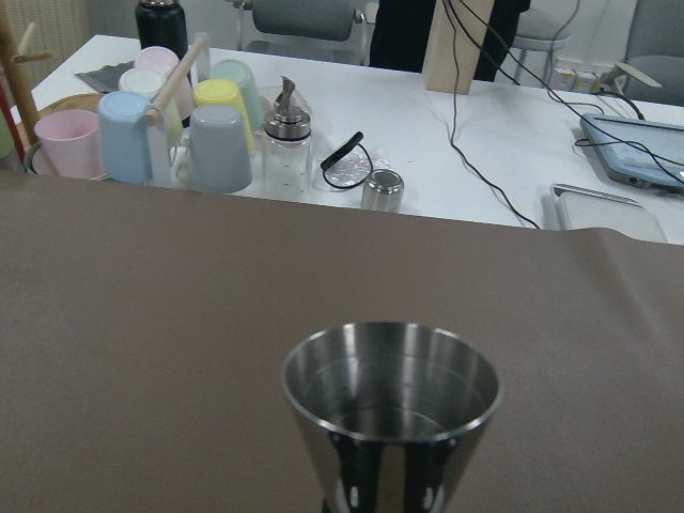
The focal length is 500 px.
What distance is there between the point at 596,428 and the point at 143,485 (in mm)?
325

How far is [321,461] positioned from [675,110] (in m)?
1.32

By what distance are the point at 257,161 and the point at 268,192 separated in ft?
0.16

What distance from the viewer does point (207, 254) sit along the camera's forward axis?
0.46m

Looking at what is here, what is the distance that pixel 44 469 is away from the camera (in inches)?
12.10

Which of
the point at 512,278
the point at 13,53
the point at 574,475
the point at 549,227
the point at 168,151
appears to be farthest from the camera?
the point at 549,227

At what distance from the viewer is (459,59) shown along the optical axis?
1021mm

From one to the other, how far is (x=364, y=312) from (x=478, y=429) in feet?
0.90

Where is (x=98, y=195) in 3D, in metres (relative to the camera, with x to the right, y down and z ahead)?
(-0.249, -0.066, 0.508)

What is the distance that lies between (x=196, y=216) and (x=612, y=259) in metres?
0.44

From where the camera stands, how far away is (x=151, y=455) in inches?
12.66

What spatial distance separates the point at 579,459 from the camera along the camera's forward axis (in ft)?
1.17

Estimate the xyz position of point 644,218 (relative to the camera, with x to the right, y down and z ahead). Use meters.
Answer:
(0.446, -0.060, 0.732)

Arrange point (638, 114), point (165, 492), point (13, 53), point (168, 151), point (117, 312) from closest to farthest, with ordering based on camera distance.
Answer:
point (165, 492) < point (117, 312) < point (168, 151) < point (13, 53) < point (638, 114)

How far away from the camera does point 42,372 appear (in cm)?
35.6

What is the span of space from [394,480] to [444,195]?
2.158 feet

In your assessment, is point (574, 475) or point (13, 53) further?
point (13, 53)

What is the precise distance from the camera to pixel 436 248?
1.676 feet

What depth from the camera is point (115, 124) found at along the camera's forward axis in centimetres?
52.5

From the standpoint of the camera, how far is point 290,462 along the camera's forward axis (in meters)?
0.33

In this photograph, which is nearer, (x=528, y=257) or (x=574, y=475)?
(x=574, y=475)

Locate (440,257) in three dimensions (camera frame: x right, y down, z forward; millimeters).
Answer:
(99, -2, 502)

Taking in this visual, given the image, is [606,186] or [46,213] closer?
[46,213]
